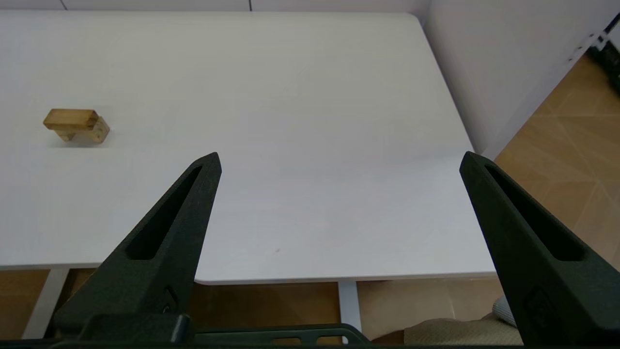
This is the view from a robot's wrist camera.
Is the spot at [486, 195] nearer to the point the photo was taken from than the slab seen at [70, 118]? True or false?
true
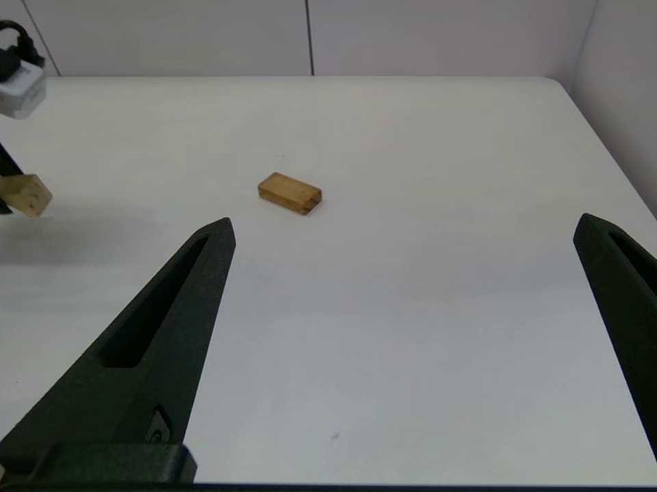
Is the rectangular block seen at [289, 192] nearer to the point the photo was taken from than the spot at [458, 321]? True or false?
false
